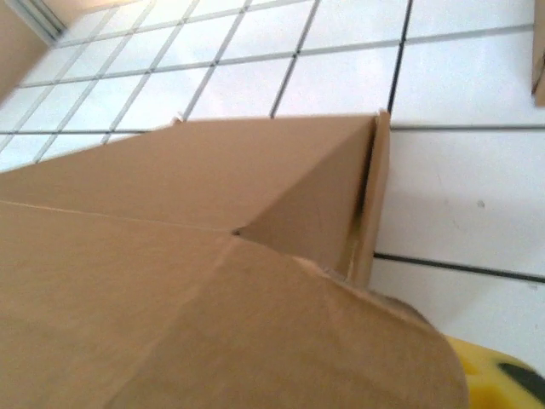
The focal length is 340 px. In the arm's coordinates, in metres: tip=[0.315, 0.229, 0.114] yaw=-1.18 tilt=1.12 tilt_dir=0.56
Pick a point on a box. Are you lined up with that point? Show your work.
Box: pixel (239, 229)
Spot straight below the gripper: (345, 385)
Error right in the image ≈ 0.002 m
Error up in the image ≈ 0.014 m
Image right, in the arm's axes = (cos(yaw), sin(yaw)) = (cos(-1.18), sin(-1.18)) = (0.381, -0.925)
Image up, in the arm's axes = (-sin(yaw), cos(yaw)) = (0.925, 0.381)
Move = error right × image right + error up × image up = 0.002 × (0.381, -0.925) + 0.014 × (0.925, 0.381) = (0.014, 0.003) m
Target = tip + move = (0.315, 0.229) + (0.014, 0.003) = (0.329, 0.232) m
Length of the move = √(0.014² + 0.003²) = 0.014 m
Lined up (within 0.02 m)? 0.014 < 0.02, so yes
